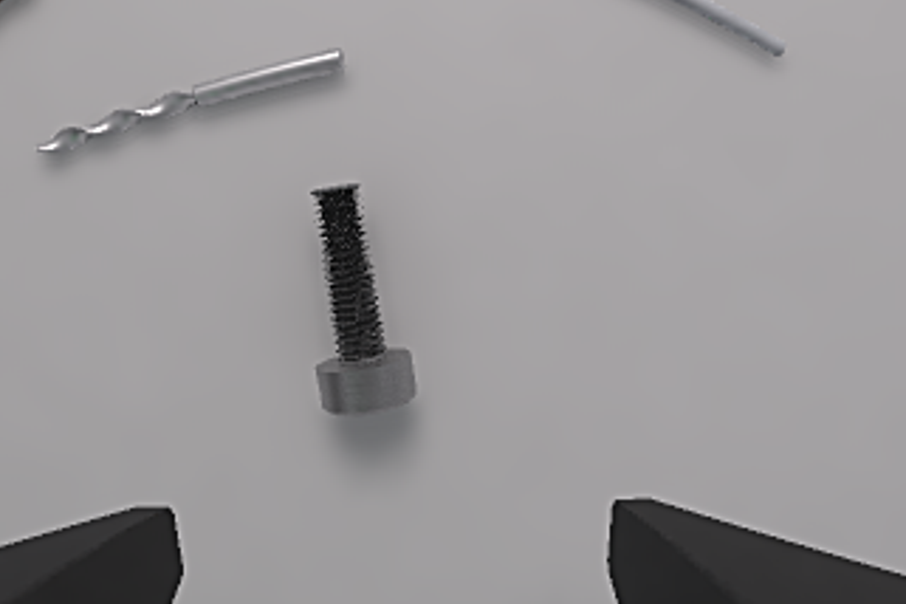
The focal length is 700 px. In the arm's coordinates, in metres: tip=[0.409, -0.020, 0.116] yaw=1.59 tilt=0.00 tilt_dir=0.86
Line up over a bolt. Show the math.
Bolt: at (357, 320)
Spot straight below the gripper: (407, 396)
Offset right in the image ≈ -0.010 m
Offset up in the image ≈ 0.022 m
Image right, in the arm's axes = (cos(yaw), sin(yaw)) = (cos(1.59), sin(1.59)) = (-0.019, 1.000)
Image up, in the arm's axes = (-sin(yaw), cos(yaw)) = (-1.000, -0.019)
Move = offset right × image right + offset up × image up = -0.010 × (-0.019, 1.000) + 0.022 × (-1.000, -0.019) = (-0.022, -0.010) m
Target = tip + move = (0.409, -0.020) + (-0.022, -0.010) = (0.387, -0.030) m
Distance to move = √((-0.022)² + (-0.010)²) = 0.024 m
Lined up before the move (within 0.02 m)? 0.024 ≥ 0.02, so no
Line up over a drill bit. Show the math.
Drill bit: at (204, 97)
Spot straight below the gripper: (407, 396)
Offset right in the image ≈ -0.047 m
Offset up in the image ≈ 0.077 m
Image right, in the arm's axes = (cos(yaw), sin(yaw)) = (cos(1.59), sin(1.59)) = (-0.019, 1.000)
Image up, in the arm's axes = (-sin(yaw), cos(yaw)) = (-1.000, -0.019)
Move = offset right × image right + offset up × image up = -0.047 × (-0.019, 1.000) + 0.077 × (-1.000, -0.019) = (-0.076, -0.048) m
Target = tip + move = (0.409, -0.020) + (-0.076, -0.048) = (0.333, -0.068) m
Distance to move = √((-0.076)² + (-0.048)²) = 0.090 m
Lined up before the move (within 0.02 m)? 0.090 ≥ 0.02, so no
